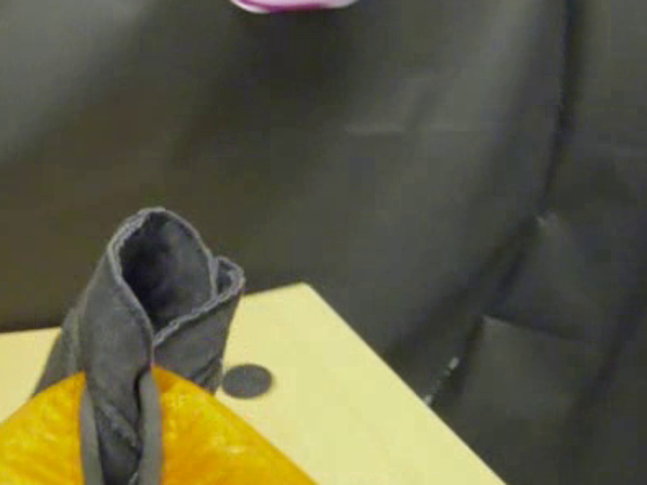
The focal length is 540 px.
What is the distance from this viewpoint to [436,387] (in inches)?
39.26

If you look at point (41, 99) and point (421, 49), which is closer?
point (41, 99)

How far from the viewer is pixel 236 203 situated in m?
0.55

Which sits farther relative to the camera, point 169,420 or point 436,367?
point 436,367

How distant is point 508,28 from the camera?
24.64 inches

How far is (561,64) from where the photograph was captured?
69.8 centimetres

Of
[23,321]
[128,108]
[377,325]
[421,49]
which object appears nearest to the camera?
[128,108]

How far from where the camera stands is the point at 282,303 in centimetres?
61.8

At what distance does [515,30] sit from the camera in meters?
0.63

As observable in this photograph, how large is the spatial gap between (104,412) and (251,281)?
1.675 feet

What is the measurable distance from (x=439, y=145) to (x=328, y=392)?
0.36 m

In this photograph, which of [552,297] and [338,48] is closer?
[338,48]

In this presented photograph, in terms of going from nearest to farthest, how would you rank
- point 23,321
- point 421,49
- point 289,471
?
1. point 289,471
2. point 23,321
3. point 421,49

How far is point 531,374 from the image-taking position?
2.854 ft

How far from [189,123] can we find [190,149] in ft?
0.10

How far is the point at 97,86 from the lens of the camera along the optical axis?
0.40 m

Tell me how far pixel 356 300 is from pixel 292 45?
15.12 inches

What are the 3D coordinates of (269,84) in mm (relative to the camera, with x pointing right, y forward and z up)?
(-48, 496, 174)

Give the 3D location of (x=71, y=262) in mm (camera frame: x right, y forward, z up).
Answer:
(-251, 487, -29)

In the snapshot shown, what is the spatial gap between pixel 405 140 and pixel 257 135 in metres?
0.20

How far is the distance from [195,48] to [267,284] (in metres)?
0.33

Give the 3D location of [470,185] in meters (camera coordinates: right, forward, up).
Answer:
(0.208, 0.707, 0.077)

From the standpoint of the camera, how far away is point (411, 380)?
0.92m
